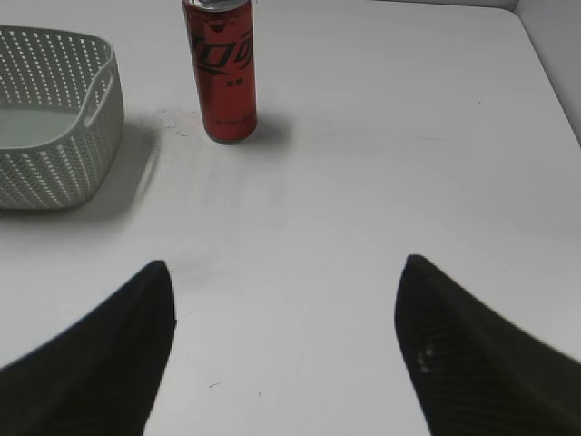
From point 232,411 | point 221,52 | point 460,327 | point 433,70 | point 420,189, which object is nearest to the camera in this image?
point 460,327

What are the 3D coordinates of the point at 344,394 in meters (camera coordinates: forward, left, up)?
(0.296, -0.034, -0.128)

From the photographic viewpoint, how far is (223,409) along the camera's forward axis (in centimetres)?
28.9

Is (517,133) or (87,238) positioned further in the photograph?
(517,133)

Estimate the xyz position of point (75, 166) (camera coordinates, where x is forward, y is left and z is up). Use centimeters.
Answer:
(34.1, 16.5, 2.6)

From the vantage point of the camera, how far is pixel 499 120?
1.526 ft

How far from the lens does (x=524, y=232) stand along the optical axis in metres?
0.38

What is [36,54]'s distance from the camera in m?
0.42

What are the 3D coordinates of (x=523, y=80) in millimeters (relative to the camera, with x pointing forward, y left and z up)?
(508, -261, 137)

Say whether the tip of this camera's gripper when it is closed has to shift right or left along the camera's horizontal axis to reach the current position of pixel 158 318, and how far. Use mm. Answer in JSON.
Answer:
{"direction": "left", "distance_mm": 30}

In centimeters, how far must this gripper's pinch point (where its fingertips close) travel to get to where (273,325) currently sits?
21.4

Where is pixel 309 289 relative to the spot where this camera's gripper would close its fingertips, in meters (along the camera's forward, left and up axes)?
(0.221, -0.014, -0.042)

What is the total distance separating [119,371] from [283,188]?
1.068 ft

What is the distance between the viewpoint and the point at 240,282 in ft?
1.13

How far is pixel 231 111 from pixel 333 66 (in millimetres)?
172

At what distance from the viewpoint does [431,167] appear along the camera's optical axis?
0.42 m

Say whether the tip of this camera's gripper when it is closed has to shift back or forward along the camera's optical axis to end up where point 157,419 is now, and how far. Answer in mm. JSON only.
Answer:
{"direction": "forward", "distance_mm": 164}

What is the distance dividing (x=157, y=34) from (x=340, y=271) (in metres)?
0.39

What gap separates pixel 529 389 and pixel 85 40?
1.441 feet

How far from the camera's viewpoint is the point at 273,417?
287 millimetres

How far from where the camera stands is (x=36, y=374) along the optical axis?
0.07 m

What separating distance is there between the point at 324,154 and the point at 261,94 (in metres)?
0.11

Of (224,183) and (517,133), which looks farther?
(517,133)

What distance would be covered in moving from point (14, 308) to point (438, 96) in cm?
44.1

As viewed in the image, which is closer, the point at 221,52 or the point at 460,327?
the point at 460,327

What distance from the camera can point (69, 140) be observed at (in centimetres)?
32.0

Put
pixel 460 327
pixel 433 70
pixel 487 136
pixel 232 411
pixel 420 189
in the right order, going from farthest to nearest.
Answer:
1. pixel 433 70
2. pixel 487 136
3. pixel 420 189
4. pixel 232 411
5. pixel 460 327
